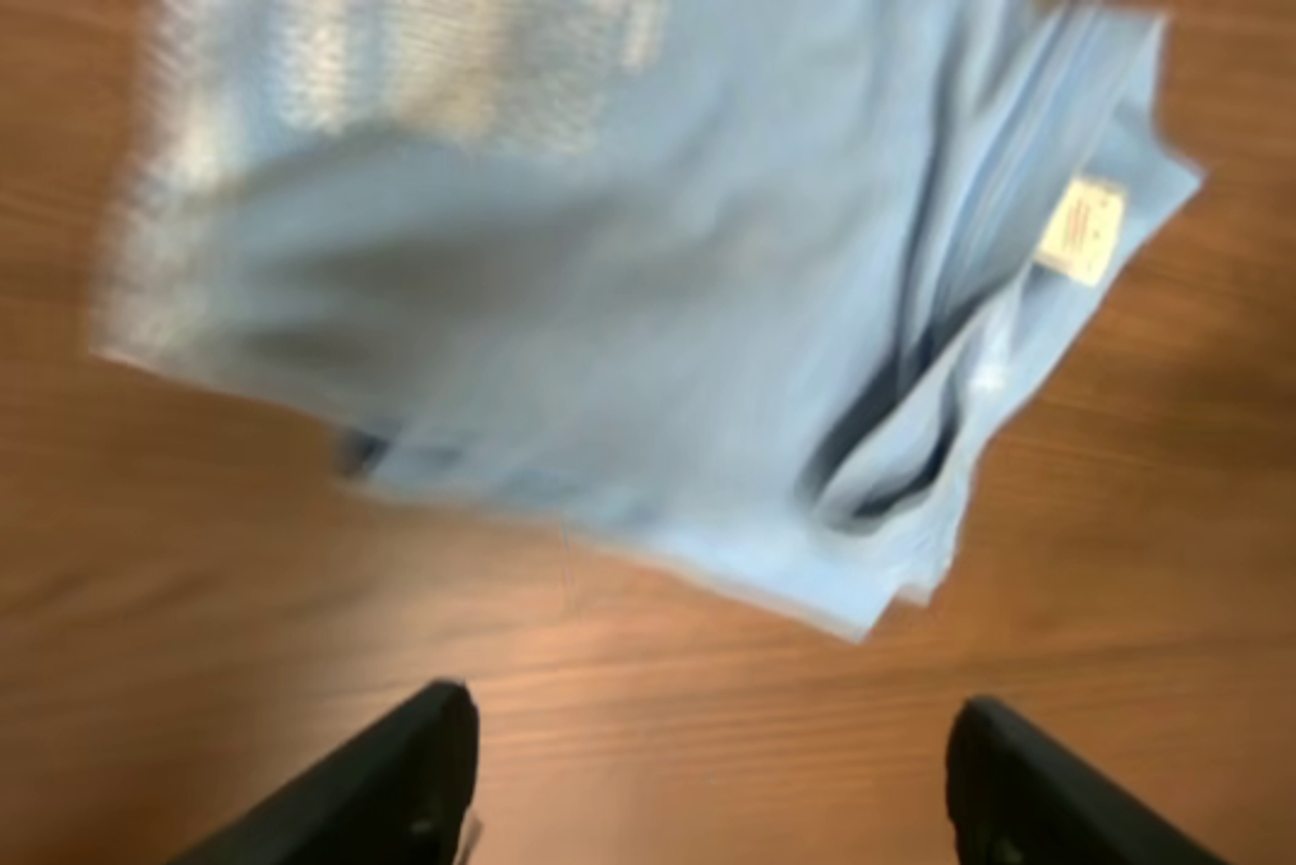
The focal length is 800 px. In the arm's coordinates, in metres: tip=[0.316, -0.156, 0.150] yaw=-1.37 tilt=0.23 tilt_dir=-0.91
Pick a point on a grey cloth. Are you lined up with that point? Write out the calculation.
Grey cloth: pixel (603, 241)
Going straight down, the gripper lands at: (612, 383)
Gap right in the picture ≈ -0.001 m
Gap up in the picture ≈ 0.040 m
Picture right, in the arm's axes = (cos(yaw), sin(yaw)) = (cos(-1.37), sin(-1.37)) = (0.199, -0.980)
Picture up, in the arm's axes = (-sin(yaw), cos(yaw)) = (0.980, 0.199)
Move = gap right · picture right + gap up · picture up = -0.001 · (0.199, -0.980) + 0.040 · (0.980, 0.199) = (0.039, 0.009) m
Goal = tip + move = (0.316, -0.156) + (0.039, 0.009) = (0.355, -0.147) m
Length of the move = √(0.039² + 0.009²) = 0.040 m
Lined up (within 0.02 m)? 0.040 ≥ 0.02, so no
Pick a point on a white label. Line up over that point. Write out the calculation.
White label: pixel (1076, 246)
Going straight down, the gripper lands at: (612, 383)
Gap right in the picture ≈ 0.125 m
Gap up in the picture ≈ 0.041 m
Picture right, in the arm's axes = (cos(yaw), sin(yaw)) = (cos(-1.37), sin(-1.37)) = (0.199, -0.980)
Picture up, in the arm's axes = (-sin(yaw), cos(yaw)) = (0.980, 0.199)
Move = gap right · picture right + gap up · picture up = 0.125 · (0.199, -0.980) + 0.041 · (0.980, 0.199) = (0.065, -0.114) m
Goal = tip + move = (0.316, -0.156) + (0.065, -0.114) = (0.381, -0.270) m
Length of the move = √(0.065² + (-0.114)²) = 0.131 m
Already lined up (within 0.02 m)? 0.131 ≥ 0.02, so no
